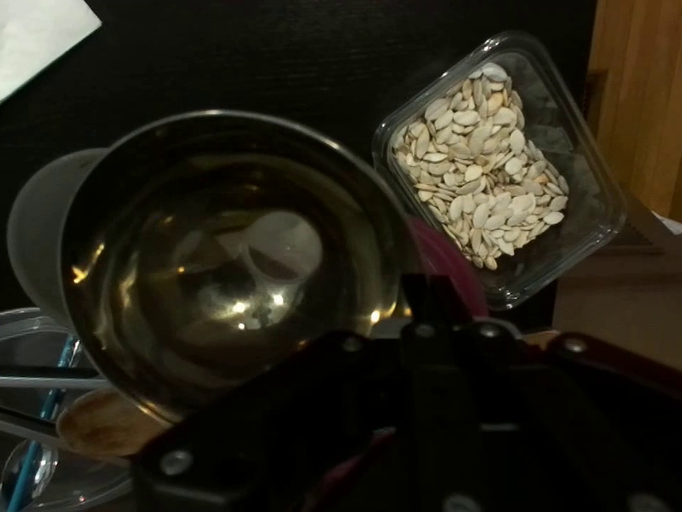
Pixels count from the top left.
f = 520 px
### Estimate the distance from the camera to the seeds at pixel x=480, y=164. Roughly is fine. Write numbers in words.
Forty-two centimetres.

### i need the depth for the surface at x=668, y=127
Roughly is fine. Write numbers in words.
One hundred twenty-six centimetres.

### Straight-line distance, the seeds at pixel x=480, y=164 to the surface at x=668, y=127? Roughly is fine. Write numbers in words.
One hundred nine centimetres.

### Would you say the surface at x=207, y=312 is behind the surface at x=533, y=136, depth-wise, from the camera's view?
No.

### camera to the surface at x=81, y=72 distance pls
Roughly is fine. Write numbers in words.
Thirty-eight centimetres.

### Which of the surface at x=266, y=72 or the surface at x=583, y=284 is the shorter distance from the camera?
The surface at x=266, y=72.

### I'd like the distance from the camera to the surface at x=239, y=39. Roughly is fine. Write numbers in words.
Thirty-nine centimetres.

